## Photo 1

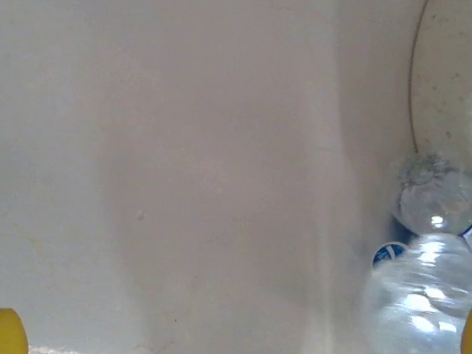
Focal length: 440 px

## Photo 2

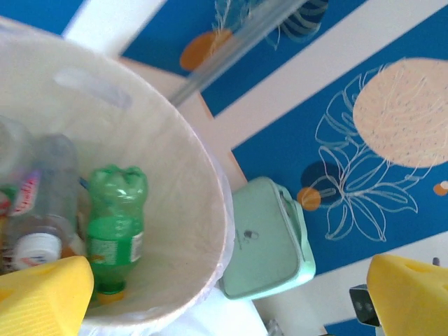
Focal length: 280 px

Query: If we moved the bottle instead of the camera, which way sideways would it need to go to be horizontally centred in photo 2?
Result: right
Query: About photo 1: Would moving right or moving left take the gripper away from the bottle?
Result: left
